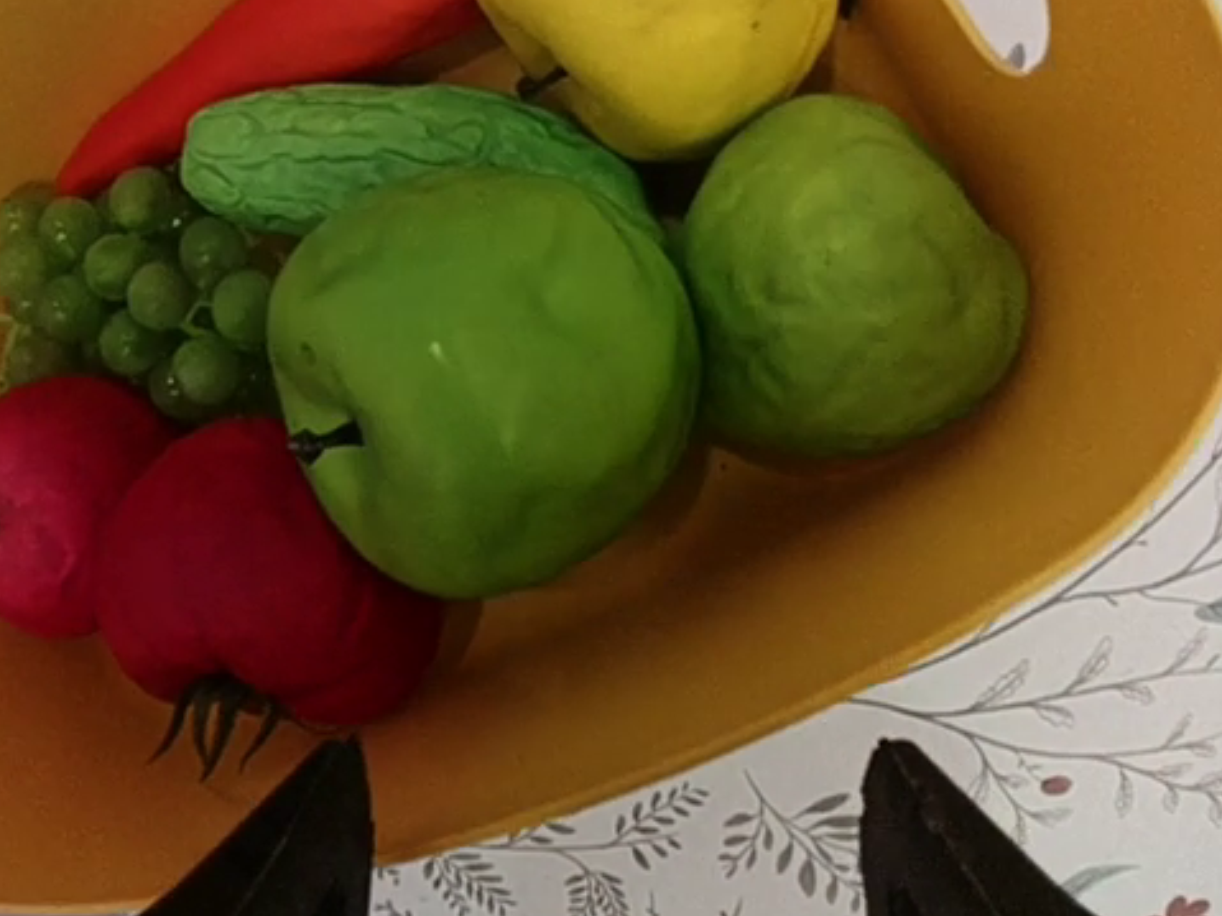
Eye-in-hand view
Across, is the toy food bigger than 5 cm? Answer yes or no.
yes

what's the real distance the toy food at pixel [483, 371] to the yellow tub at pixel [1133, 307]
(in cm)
9.2 cm

